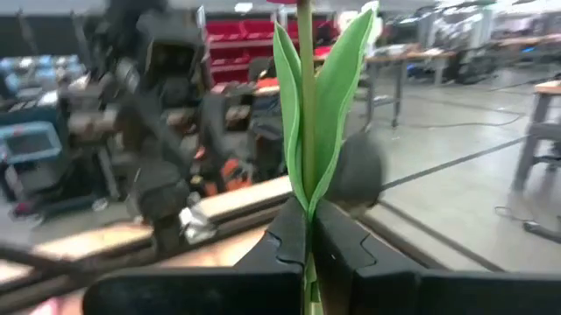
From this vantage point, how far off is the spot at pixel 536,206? 2053 millimeters
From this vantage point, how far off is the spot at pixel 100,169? 2368 millimeters
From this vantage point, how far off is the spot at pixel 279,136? 2242 millimeters
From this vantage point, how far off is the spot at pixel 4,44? 3330 millimeters
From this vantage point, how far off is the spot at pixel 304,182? 100 millimeters
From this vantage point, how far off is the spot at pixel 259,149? 2393 millimeters
